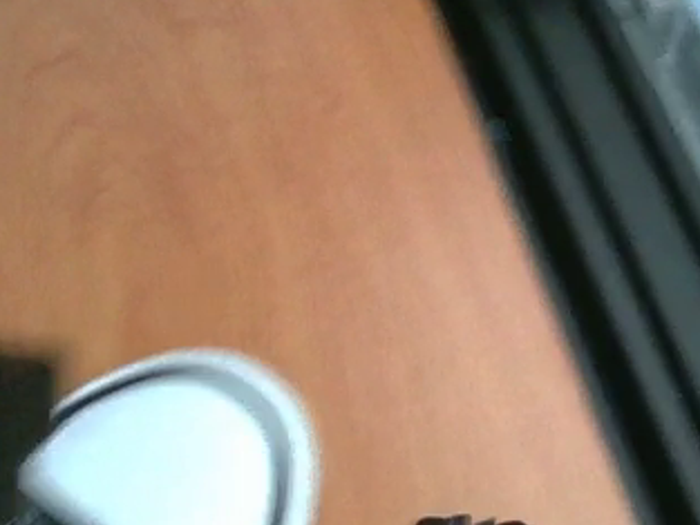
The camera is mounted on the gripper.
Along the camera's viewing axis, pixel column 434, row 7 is 35.3 centimetres out.
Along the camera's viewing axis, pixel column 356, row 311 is 28.7 centimetres out.
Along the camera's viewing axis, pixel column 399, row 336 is 28.5 centimetres out.
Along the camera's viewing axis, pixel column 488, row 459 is 26.9 centimetres out.
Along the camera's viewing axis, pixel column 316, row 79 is 32.5 centimetres out.
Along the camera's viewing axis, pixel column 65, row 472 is 22.4 centimetres out.
